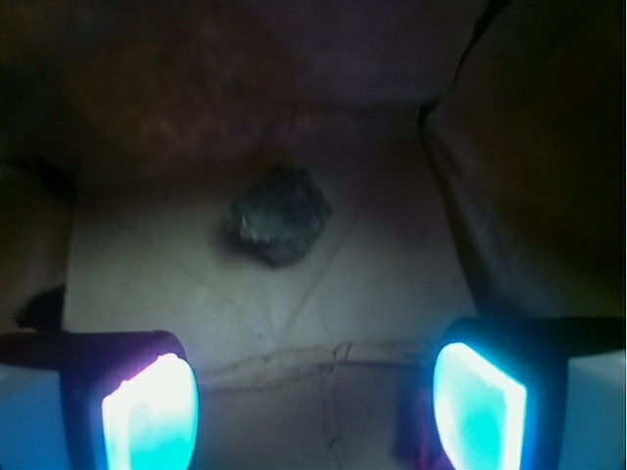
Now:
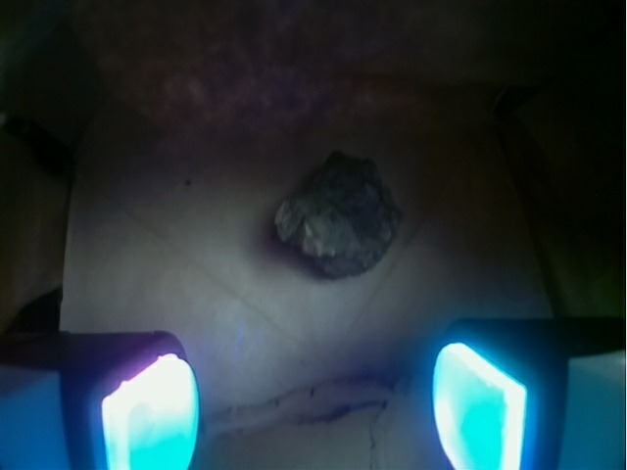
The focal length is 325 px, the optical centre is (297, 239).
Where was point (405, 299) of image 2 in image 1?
[346, 280]
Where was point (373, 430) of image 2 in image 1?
[323, 392]
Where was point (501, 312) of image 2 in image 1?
[432, 286]
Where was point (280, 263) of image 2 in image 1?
[237, 257]
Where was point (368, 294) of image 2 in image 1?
[314, 277]
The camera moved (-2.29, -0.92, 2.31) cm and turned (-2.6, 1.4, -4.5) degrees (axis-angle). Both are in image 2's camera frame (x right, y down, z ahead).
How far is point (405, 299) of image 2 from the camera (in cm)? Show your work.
In image 1: (346, 280)
Lens distortion: small
Without the rotation = (346, 280) rotated by (2.6, -1.4, 4.5) degrees = (335, 268)
Disparity in x = 335 − 405 = -70 px
Pixels from centre = 335 − 297 = 38 px
Depth = (focal length × move right − pixels from centre × move ahead) / disparity = (325 × (-2.29) − 38 × 2.31) / (-70) = (-744.25 − 87.78) / (-70) = -832.03 / (-70) = 11.9 cm
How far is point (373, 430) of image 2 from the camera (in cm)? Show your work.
In image 1: (323, 392)
Lens distortion: small
Without the rotation = (323, 392) rotated by (2.6, -1.4, 4.5) degrees = (303, 375)
Disparity in x = 303 − 373 = -70 px
Pixels from centre = 303 − 297 = 6 px
Depth = (focal length × move right − pixels from centre × move ahead) / disparity = (325 × (-2.29) − 6 × 2.31) / (-70) = (-744.25 − 13.86) / (-70) = -758.11 / (-70) = 10.8 cm
